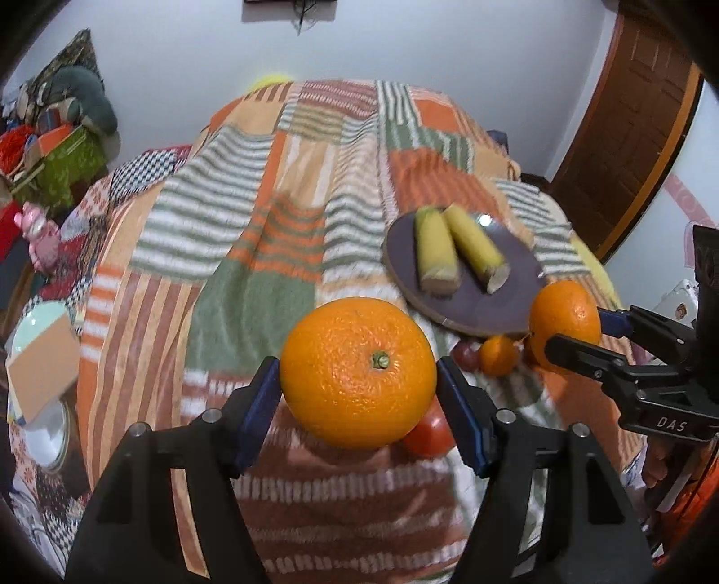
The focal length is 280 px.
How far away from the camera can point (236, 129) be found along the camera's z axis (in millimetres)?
362

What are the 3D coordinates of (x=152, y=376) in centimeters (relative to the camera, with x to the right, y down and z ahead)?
(-17.6, 7.3, 17.5)

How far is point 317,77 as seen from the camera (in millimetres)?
1008

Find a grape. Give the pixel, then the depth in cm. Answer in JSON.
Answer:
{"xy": [465, 355], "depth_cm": 20.5}

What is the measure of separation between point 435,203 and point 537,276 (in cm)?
16.7

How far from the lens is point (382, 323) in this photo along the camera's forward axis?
105 mm

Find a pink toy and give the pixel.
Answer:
[38, 236]

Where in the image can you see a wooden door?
[629, 121]

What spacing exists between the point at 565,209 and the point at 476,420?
2374 millimetres

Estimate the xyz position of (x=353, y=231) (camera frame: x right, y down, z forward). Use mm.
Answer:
(-7, -61, 287)

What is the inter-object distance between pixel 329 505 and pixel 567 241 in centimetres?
49.5

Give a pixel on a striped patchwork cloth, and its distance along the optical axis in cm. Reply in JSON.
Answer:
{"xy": [252, 252], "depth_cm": 24.2}

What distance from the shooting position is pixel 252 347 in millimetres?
197

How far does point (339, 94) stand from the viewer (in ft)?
1.631

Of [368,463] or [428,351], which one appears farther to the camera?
[368,463]

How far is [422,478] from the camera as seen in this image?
0.148 m

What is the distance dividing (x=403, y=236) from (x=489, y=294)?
0.362ft

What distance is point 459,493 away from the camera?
138 millimetres

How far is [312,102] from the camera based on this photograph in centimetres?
44.9

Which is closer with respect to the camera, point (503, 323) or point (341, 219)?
point (503, 323)

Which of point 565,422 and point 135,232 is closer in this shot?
point 565,422
